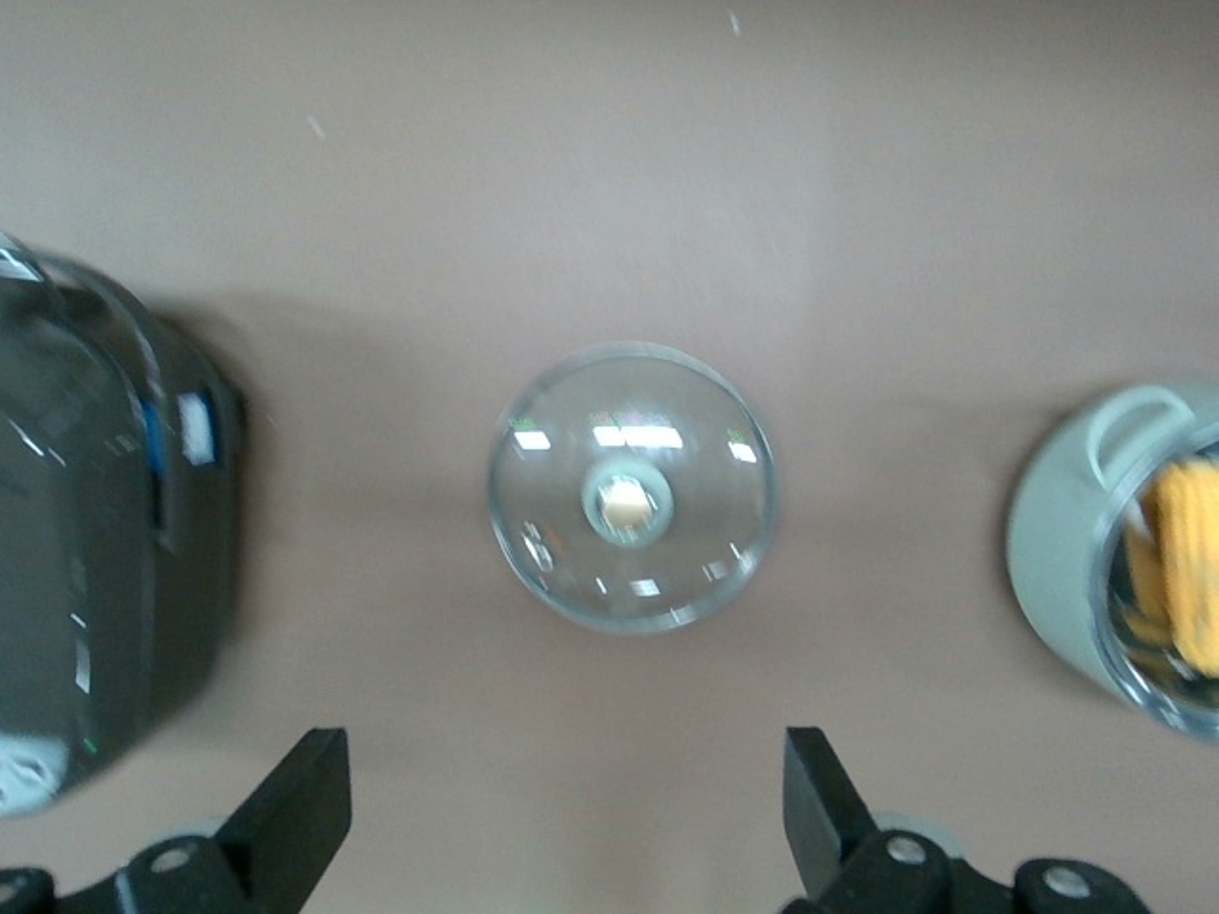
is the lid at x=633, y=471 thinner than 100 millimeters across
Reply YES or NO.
NO.
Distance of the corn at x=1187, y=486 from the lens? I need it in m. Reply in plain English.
Measured from the camera, the corn at x=1187, y=486 is 0.490 meters away.
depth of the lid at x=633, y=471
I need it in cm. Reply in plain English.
The distance between the lens and the lid at x=633, y=471 is 58.3 centimeters.
